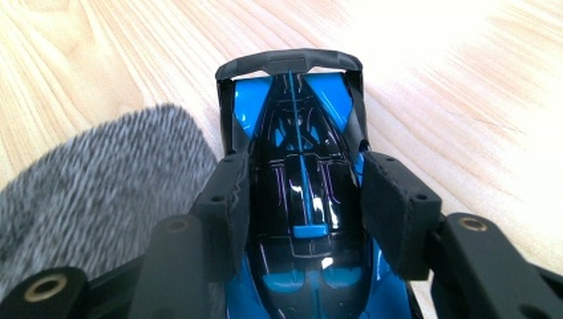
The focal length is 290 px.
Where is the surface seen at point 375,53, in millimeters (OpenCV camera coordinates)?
(61, -68, 185)

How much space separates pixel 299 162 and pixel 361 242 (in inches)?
1.22

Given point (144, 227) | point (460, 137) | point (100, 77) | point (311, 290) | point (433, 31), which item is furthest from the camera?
point (433, 31)

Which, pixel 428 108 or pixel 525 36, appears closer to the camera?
pixel 428 108

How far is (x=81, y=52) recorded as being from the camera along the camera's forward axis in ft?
0.616

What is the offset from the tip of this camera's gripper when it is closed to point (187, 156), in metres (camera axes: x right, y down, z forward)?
(-0.056, -0.008, 0.033)

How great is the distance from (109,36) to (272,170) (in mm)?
177

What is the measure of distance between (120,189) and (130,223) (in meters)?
0.023

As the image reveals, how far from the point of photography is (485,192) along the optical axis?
0.137 m

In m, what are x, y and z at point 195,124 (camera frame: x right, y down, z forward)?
(-0.046, -0.019, 0.157)

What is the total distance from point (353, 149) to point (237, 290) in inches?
2.32

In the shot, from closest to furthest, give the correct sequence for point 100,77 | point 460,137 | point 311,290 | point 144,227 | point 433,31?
1. point 311,290
2. point 144,227
3. point 460,137
4. point 100,77
5. point 433,31

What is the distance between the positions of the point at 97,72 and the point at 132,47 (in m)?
0.028

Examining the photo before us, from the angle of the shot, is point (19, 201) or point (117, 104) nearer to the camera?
point (19, 201)

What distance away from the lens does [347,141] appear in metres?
0.103

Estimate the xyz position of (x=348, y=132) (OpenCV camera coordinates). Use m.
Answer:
(0.024, -0.010, 0.105)

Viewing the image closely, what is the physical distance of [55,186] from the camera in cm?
13.7

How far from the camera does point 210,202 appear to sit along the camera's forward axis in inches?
2.65

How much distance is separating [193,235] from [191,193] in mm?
66

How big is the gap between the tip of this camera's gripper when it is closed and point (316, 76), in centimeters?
4.3

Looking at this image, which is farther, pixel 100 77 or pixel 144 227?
pixel 100 77

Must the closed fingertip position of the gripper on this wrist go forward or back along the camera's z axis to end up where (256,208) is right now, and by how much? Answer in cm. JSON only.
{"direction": "back", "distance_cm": 2.3}

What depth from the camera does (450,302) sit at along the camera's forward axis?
0.201 ft

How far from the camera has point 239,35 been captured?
0.195 m

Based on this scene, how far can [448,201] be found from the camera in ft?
0.442

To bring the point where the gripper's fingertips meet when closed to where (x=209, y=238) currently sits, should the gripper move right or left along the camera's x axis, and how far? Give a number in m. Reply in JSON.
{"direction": "left", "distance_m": 0.026}

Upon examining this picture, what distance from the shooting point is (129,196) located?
0.126m
